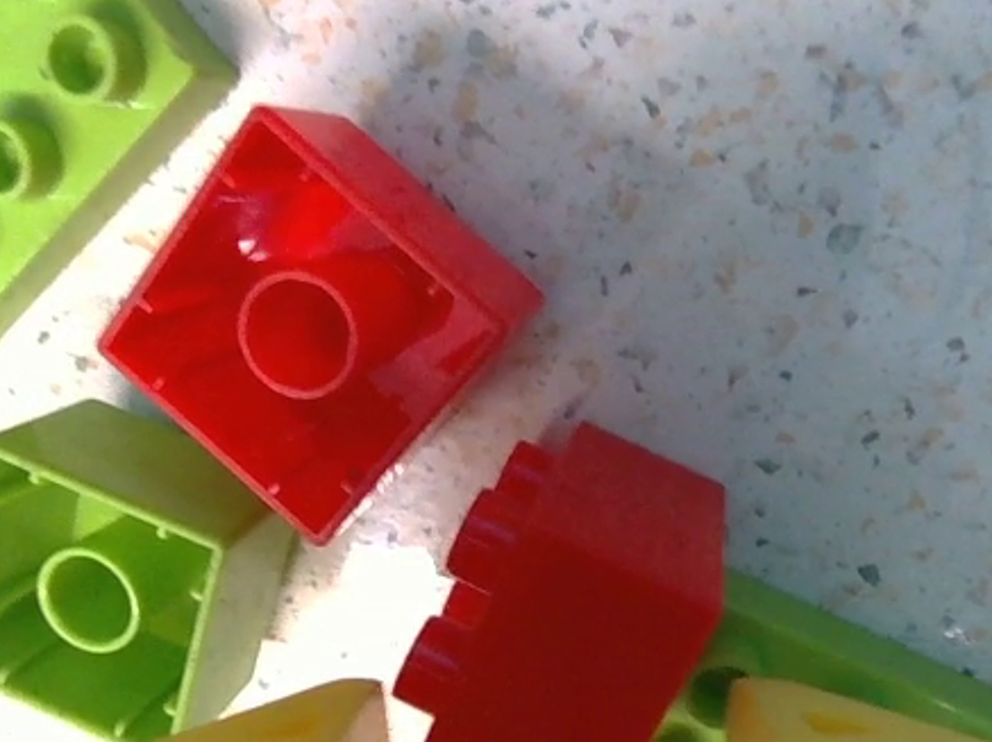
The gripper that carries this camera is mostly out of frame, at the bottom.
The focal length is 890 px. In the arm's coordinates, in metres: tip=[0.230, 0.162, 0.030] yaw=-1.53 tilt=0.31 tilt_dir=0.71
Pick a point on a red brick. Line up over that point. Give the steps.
Red brick: at (575, 613)
Going straight down, the gripper lands at: (556, 722)
Gap right in the image ≈ 0.004 m
Gap up in the image ≈ 0.018 m
Image right, in the arm's axes = (cos(yaw), sin(yaw)) = (cos(-1.53), sin(-1.53)) = (0.041, -0.999)
Image up, in the arm's axes = (-sin(yaw), cos(yaw)) = (0.999, 0.041)
Move = gap right × image right + gap up × image up = 0.004 × (0.041, -0.999) + 0.018 × (0.999, 0.041) = (0.018, -0.003) m
Goal = tip + move = (0.230, 0.162) + (0.018, -0.003) = (0.248, 0.159) m
Distance to move = √(0.018² + (-0.003)²) = 0.018 m
Already lined up (within 0.02 m)? 0.018 < 0.02, so yes
